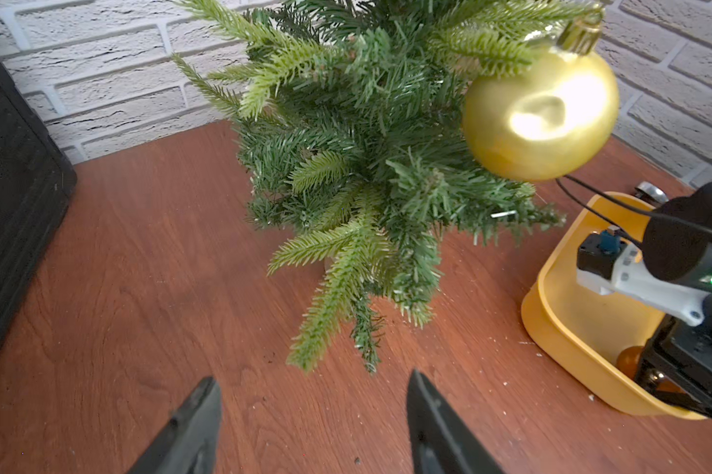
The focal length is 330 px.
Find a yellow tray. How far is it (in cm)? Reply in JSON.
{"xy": [580, 324], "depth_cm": 38.4}
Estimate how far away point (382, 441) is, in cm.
31.1
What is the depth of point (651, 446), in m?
0.315
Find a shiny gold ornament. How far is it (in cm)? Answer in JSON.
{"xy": [537, 122], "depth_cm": 12.1}
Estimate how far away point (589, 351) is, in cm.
31.4
